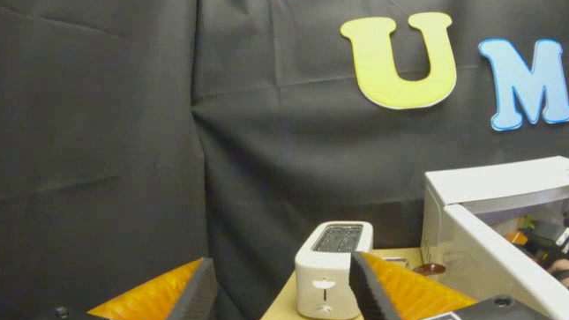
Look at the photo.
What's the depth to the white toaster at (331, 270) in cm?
approximately 45.7 centimetres
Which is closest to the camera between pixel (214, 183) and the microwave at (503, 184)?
the microwave at (503, 184)
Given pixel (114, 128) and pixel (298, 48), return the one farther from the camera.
pixel (298, 48)
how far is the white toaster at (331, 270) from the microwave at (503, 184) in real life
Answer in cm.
approximately 39.5 centimetres
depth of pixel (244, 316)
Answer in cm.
approximately 100.0 centimetres
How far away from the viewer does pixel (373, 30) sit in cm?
approximately 76.0 centimetres
